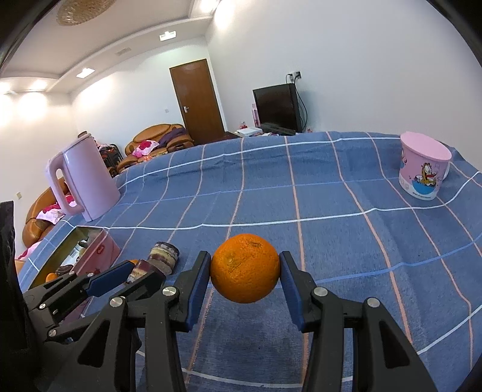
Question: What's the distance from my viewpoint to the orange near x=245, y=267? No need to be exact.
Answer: 10 cm

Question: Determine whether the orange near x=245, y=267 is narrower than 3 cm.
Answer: nope

